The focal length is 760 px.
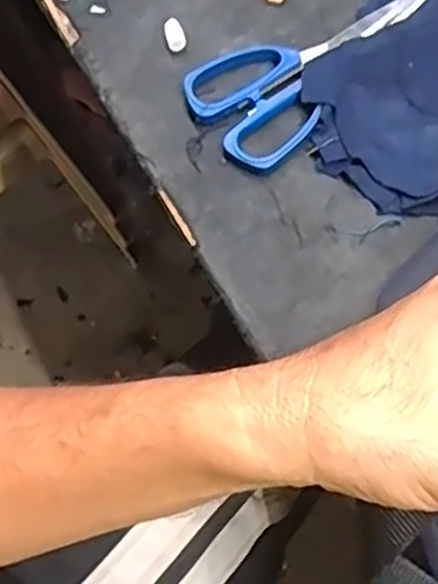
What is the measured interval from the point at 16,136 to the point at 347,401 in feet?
2.543

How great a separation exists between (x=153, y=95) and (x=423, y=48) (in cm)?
17.4

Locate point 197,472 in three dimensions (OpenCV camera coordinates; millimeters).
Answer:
(-8, 65, 277)

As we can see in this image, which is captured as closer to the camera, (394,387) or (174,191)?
(394,387)

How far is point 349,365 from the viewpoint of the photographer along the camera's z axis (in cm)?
25.1

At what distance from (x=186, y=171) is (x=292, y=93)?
0.083 meters

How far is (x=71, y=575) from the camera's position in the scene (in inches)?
18.57

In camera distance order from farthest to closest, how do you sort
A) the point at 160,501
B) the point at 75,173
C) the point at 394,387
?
1. the point at 75,173
2. the point at 160,501
3. the point at 394,387

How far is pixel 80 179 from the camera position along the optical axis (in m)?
1.085

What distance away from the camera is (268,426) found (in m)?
0.257

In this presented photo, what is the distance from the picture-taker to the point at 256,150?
1.525ft

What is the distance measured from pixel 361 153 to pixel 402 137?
1.09 inches

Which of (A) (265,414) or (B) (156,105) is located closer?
(A) (265,414)

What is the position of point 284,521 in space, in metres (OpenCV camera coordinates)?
(0.046, 0.159, 0.528)

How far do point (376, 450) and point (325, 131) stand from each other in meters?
0.268

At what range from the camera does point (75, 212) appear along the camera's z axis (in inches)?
55.88

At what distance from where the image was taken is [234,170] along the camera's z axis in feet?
1.531

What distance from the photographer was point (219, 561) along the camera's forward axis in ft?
1.644

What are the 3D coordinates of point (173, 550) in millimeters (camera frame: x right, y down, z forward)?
(-28, 163, 485)

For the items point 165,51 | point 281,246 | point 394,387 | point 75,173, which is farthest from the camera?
point 75,173

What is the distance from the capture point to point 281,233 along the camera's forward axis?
1.480 ft

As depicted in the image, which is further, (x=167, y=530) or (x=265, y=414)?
(x=167, y=530)

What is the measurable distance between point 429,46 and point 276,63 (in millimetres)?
98
